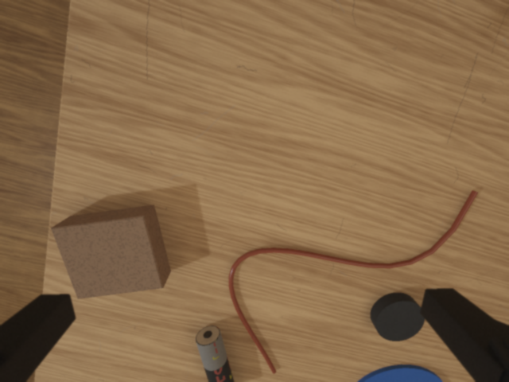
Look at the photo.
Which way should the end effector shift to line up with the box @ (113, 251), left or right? Left.
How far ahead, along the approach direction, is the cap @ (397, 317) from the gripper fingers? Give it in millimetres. 115 mm.
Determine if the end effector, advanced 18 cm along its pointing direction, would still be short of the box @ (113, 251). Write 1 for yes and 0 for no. 0
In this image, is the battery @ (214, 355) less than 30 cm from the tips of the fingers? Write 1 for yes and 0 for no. 1
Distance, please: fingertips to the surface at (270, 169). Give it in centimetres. 13 cm.
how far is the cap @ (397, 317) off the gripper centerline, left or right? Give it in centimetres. 12 cm to the right.
